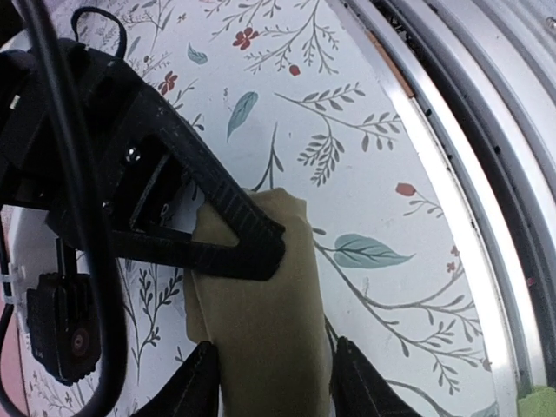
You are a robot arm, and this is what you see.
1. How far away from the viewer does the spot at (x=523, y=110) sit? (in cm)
10.3 centimeters.
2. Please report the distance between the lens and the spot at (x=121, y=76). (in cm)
8.2 centimeters.
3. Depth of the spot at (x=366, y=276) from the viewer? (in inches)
4.7 inches.
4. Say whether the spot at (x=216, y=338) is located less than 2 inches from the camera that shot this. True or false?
False.
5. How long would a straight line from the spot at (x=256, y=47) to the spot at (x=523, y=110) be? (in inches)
6.1 inches.
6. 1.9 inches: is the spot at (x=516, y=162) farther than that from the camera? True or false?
True.
